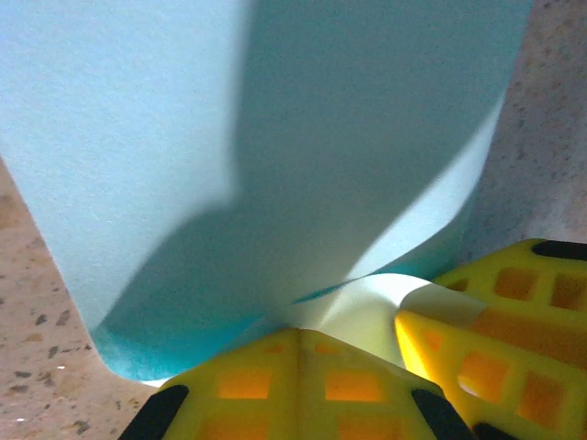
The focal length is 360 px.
Question: Could you tell me how far apart pixel (546,77) and the paper seen at (275,137) really are?
Answer: I'd say 9.2 centimetres.

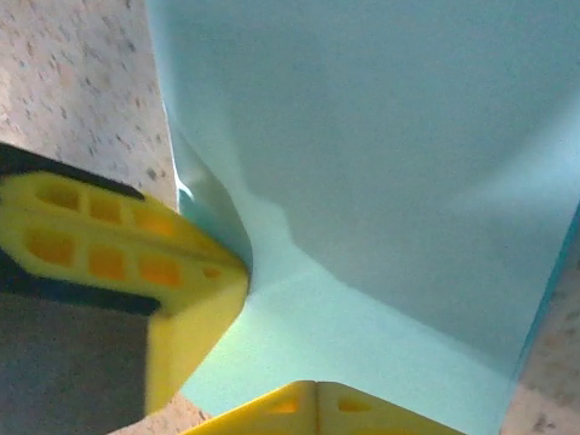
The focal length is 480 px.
Question: Could you tell me how far apart pixel (197,288) and pixel (506,354) really are?
Answer: I'd say 7.0 centimetres.

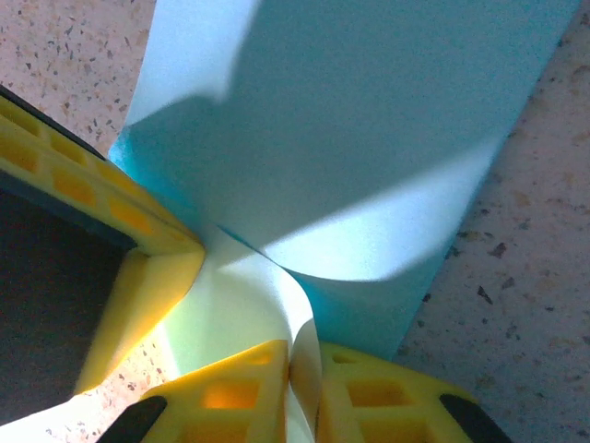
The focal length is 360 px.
Question: Could you tell me how far apart pixel (152,146) and the paper seen at (370,138) really are?
Answer: I'd say 6.4 centimetres.

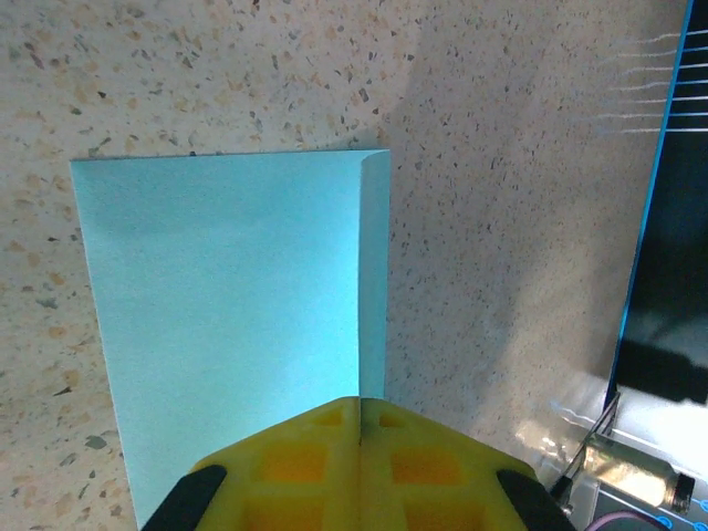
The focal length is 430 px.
Question: Could you tell me how far apart pixel (528,258) and the sheet seen at (222,311) really are?
Answer: I'd say 21.3 centimetres.

